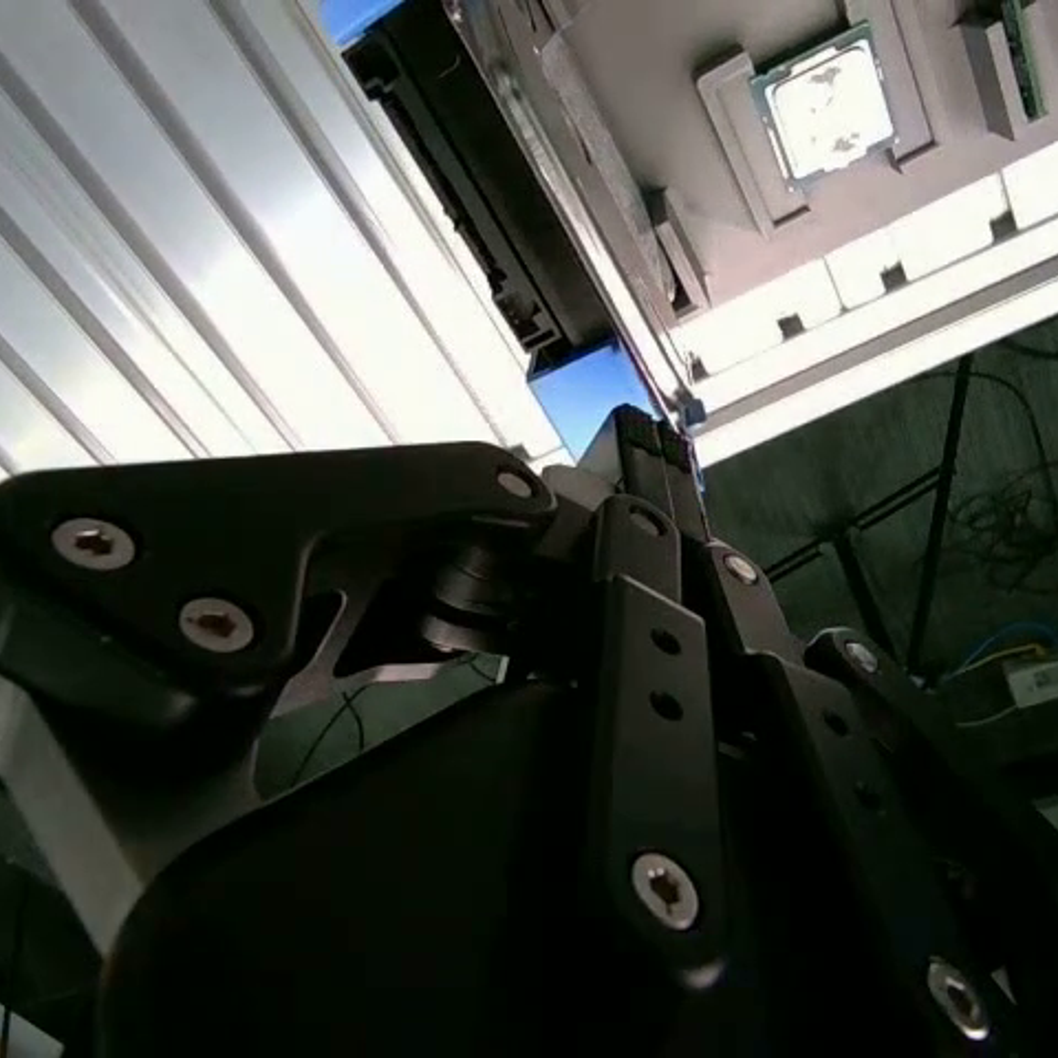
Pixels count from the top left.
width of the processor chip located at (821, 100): 0.036 m
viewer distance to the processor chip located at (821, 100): 0.269 m
